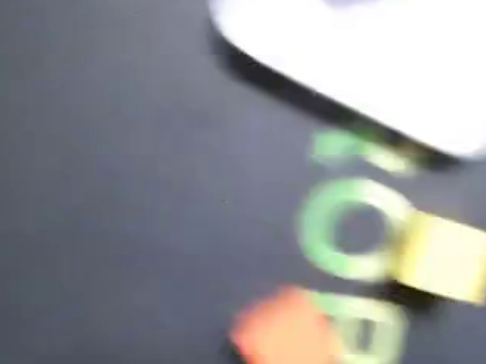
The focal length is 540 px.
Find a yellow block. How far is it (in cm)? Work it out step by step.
Pixel: (450, 260)
Opposite edges: (437, 294), (460, 224)
Size in the image = √((460 - 437)² + (294 - 224)²) = 74 px
Physical size ≈ 2.5 cm
Distance = focal length × physical size / size in the image = 540 × 2.5 / 74 = 18.2 cm
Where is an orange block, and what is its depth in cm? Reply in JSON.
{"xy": [286, 341], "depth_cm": 18.9}
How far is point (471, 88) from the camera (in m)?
0.207
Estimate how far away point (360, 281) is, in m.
0.213
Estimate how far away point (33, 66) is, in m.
0.193
